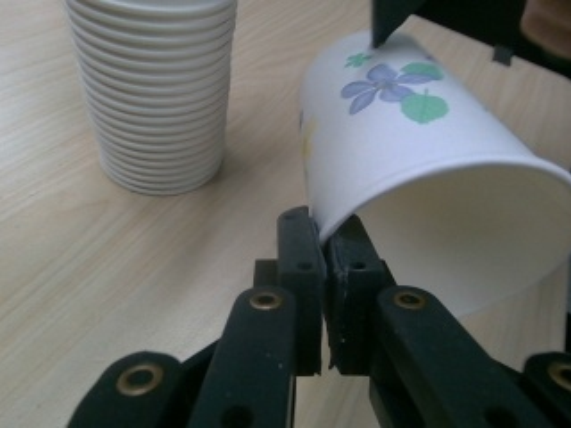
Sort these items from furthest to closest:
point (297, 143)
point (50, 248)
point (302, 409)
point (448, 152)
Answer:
point (297, 143)
point (50, 248)
point (302, 409)
point (448, 152)

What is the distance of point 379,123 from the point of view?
0.311 ft

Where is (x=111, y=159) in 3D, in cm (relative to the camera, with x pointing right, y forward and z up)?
(-9.1, 20.1, 2.9)

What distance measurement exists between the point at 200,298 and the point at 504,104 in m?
0.335

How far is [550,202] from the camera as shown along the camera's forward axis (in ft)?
0.294

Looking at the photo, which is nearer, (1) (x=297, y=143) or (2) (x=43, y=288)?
(2) (x=43, y=288)

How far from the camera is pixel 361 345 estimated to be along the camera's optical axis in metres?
0.080

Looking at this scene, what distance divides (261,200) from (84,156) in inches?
4.18

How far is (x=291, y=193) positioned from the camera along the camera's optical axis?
23.5 cm

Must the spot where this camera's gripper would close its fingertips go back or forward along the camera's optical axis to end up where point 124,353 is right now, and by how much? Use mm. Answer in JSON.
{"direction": "forward", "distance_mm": 44}

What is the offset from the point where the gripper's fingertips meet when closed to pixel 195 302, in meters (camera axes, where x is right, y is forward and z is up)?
(-0.049, 0.064, -0.033)

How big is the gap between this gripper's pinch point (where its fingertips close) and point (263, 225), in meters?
0.102

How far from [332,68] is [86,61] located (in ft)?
0.344

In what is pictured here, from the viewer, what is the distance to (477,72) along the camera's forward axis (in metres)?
0.393

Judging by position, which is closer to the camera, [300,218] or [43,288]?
[300,218]

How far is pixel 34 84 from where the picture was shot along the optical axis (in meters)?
0.256

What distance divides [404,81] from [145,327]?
0.458 feet

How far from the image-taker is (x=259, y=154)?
252mm

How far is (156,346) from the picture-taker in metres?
0.162

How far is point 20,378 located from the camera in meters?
0.144

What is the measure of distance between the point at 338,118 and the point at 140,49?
0.303 feet

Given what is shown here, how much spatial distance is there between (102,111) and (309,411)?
160mm

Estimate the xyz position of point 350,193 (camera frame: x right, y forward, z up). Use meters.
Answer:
(0.014, 0.087, 0.005)

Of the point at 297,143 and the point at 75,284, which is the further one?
the point at 297,143

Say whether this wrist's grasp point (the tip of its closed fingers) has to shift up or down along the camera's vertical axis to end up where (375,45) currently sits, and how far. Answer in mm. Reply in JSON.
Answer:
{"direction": "up", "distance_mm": 66}

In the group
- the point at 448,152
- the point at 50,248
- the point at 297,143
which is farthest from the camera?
the point at 297,143

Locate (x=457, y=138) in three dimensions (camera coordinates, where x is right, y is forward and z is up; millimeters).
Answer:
(37, 84, 16)
